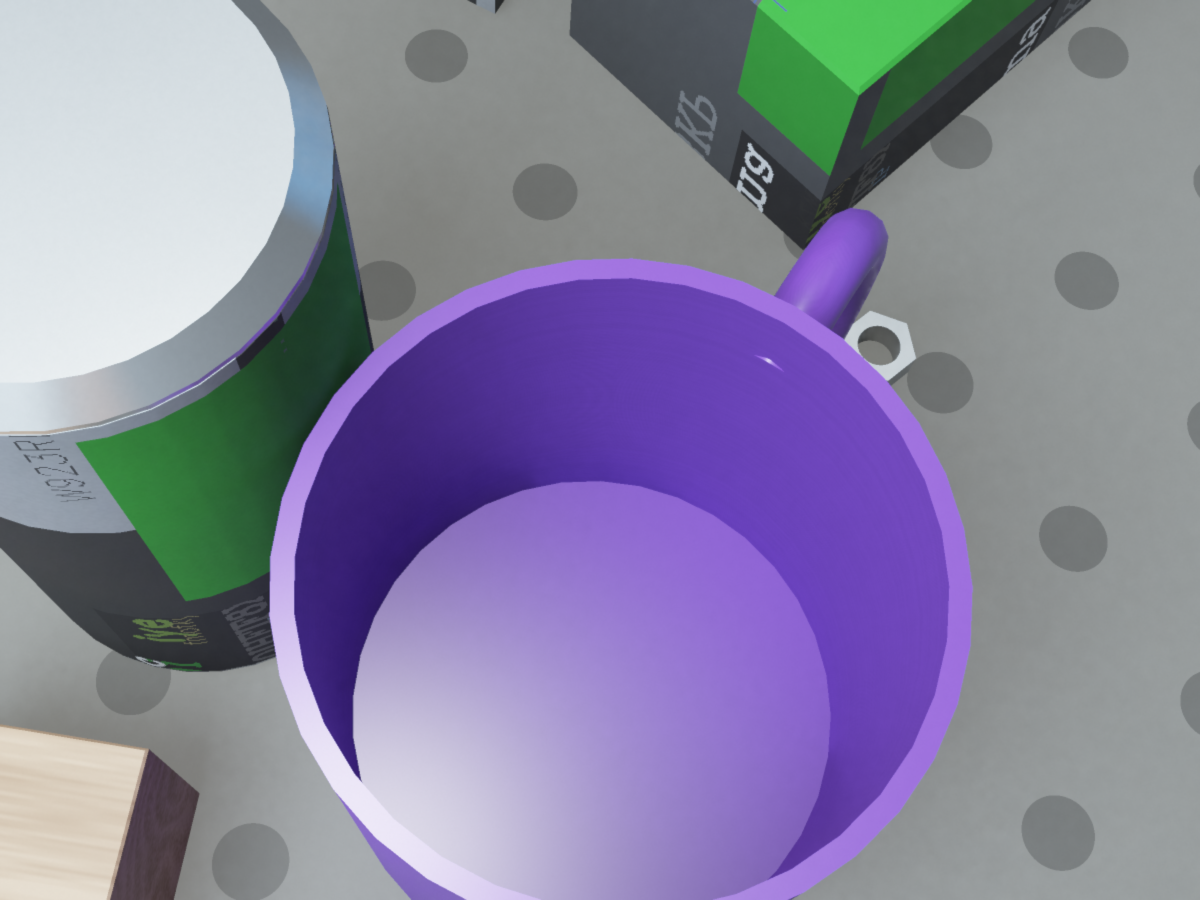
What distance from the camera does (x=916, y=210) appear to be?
0.325 meters

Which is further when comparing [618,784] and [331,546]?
[618,784]

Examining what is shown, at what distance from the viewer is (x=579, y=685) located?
28.3 centimetres

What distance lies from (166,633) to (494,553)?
6.2 cm

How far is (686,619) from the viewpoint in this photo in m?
0.288

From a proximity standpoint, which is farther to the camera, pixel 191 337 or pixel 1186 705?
pixel 1186 705

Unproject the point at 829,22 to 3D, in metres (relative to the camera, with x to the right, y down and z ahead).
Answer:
(0.039, -0.073, 0.272)

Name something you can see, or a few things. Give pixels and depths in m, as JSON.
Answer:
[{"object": "mug", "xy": [624, 585], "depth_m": 0.290}]

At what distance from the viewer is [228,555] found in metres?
0.227

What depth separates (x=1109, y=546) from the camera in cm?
30.1

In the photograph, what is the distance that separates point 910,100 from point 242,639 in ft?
0.503

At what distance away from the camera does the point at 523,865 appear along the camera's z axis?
27.1 centimetres

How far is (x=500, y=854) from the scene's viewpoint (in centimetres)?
27.2

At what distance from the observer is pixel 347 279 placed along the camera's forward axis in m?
0.205

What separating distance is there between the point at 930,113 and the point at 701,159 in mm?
46

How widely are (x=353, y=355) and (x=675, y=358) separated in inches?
1.99

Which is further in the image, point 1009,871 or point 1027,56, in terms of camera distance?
point 1027,56

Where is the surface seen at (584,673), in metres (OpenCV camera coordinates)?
(-0.003, 0.039, 0.283)
